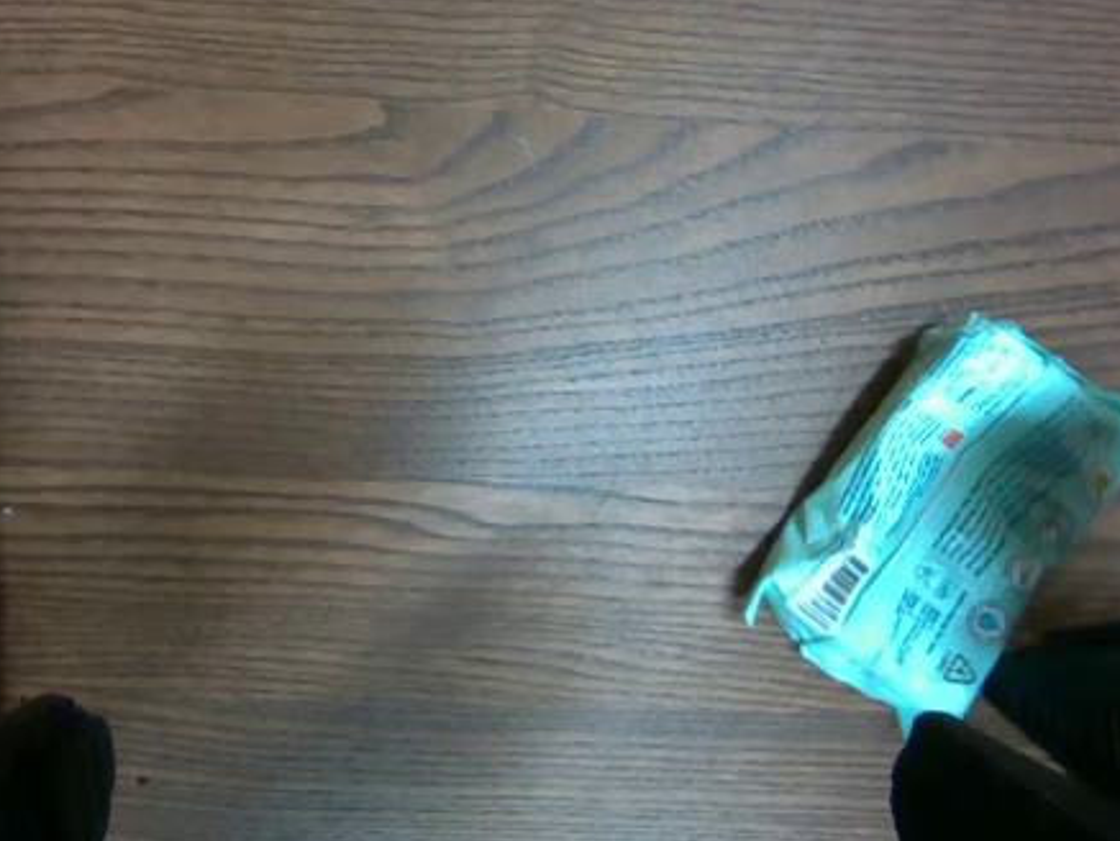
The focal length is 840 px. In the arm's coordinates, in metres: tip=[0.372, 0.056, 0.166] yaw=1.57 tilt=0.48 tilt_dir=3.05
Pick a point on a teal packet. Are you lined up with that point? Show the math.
Teal packet: pixel (995, 449)
Spot straight below the gripper: (465, 573)
Error right in the image ≈ 0.159 m
Error up in the image ≈ 0.041 m
Image right, in the arm's axes = (cos(yaw), sin(yaw)) = (cos(1.57), sin(1.57)) = (0.001, 1.000)
Image up, in the arm's axes = (-sin(yaw), cos(yaw)) = (-1.000, 0.001)
Move = error right × image right + error up × image up = 0.159 × (0.001, 1.000) + 0.041 × (-1.000, 0.001) = (-0.041, 0.159) m
Goal = tip + move = (0.372, 0.056) + (-0.041, 0.159) = (0.331, 0.215) m
Distance to move = √((-0.041)² + 0.159²) = 0.164 m
Lined up (within 0.02 m)? 0.164 ≥ 0.02, so no
